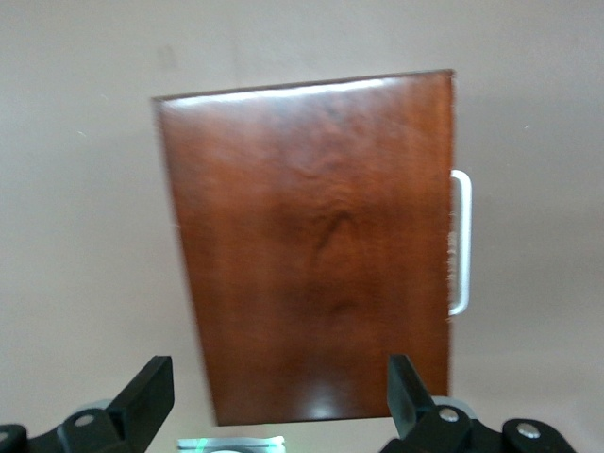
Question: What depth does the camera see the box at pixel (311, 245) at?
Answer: Roughly 34cm.

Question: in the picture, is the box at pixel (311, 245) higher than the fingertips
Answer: Yes.

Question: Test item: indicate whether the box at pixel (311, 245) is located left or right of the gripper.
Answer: Right.

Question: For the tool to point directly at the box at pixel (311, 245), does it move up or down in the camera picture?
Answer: Up.

